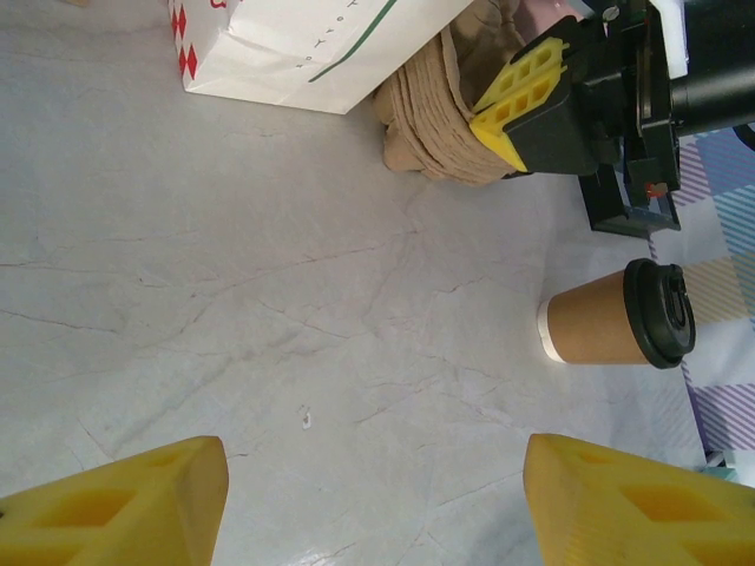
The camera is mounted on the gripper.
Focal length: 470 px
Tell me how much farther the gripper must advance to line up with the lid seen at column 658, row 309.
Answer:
23 centimeters in the pointing direction.
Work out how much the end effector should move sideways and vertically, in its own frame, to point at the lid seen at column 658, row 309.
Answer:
It's 21 centimeters to the right and 9 centimeters down.
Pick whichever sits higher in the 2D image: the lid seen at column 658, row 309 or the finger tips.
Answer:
In the 2D image, the lid seen at column 658, row 309 appears higher than the finger tips.
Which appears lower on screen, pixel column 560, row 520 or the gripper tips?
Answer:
Pixel column 560, row 520 is lower in the photo.
